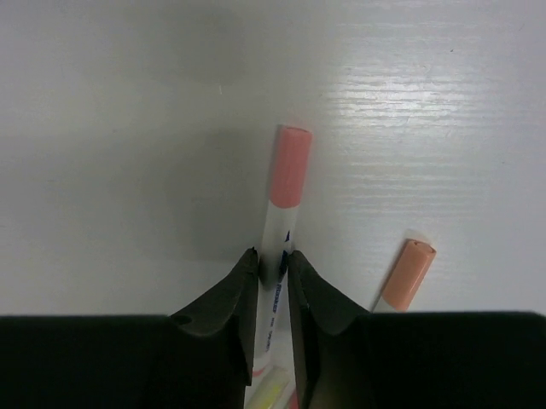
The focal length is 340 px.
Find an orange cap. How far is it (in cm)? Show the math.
Location: (418, 255)
Edges: (394, 268), (421, 281)
Size in the image = √((421 - 394)² + (281 - 268)²) = 30 px
Actual size ≈ 1.3 cm
Distance from the camera = focal length · actual size / size in the image = 340 · 1.3 / 30 = 14.7 cm
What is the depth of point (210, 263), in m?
0.154
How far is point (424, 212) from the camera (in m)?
0.141
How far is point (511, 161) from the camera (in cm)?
13.2
